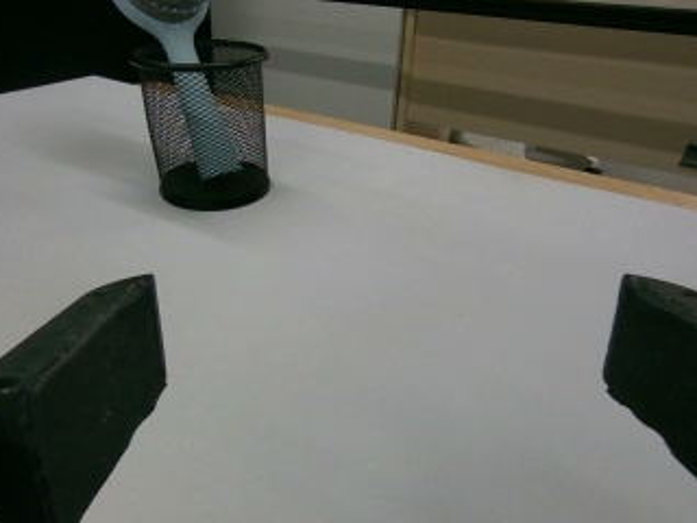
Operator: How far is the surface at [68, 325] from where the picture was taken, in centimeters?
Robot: 6.6 centimeters, roughly.
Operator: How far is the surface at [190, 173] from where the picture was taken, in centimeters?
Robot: 31.9 centimeters, roughly.
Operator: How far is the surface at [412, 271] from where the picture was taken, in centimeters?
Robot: 28.0 centimeters, roughly.
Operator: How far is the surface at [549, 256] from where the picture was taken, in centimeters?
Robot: 30.1 centimeters, roughly.
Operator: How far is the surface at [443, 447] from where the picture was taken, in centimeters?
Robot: 18.0 centimeters, roughly.
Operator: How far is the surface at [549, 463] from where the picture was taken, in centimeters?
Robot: 17.7 centimeters, roughly.
